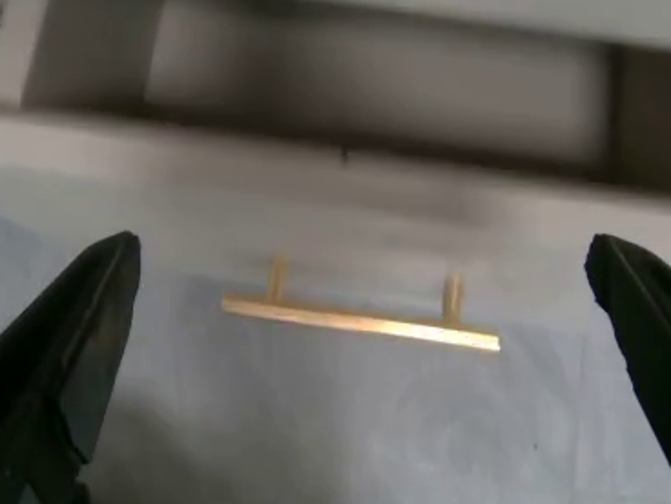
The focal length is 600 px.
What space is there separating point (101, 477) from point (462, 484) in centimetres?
43.5

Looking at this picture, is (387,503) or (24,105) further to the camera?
(387,503)

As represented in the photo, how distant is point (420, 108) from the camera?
42.8 cm

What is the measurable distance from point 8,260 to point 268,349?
35.1cm

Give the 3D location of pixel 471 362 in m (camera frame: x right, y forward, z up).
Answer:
(0.161, 0.710, -0.132)

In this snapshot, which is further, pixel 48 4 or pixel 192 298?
pixel 192 298

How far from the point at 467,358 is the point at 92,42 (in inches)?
21.04

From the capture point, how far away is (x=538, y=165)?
0.42 metres

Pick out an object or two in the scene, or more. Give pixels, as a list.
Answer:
- gold handle (360,322)
- pulled-out drawer (345,167)

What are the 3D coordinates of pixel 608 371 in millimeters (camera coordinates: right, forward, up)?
(320, 701, -141)

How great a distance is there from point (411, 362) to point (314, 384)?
11.7 centimetres

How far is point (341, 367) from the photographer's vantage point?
70.5 centimetres

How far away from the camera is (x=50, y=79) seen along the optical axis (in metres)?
0.31

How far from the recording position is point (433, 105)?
0.43 m

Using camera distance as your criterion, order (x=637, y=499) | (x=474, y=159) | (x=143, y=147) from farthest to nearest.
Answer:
(x=637, y=499) → (x=474, y=159) → (x=143, y=147)

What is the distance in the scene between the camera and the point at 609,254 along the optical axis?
13.4cm

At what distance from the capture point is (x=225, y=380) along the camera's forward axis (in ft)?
2.31

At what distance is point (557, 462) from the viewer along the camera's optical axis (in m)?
0.69
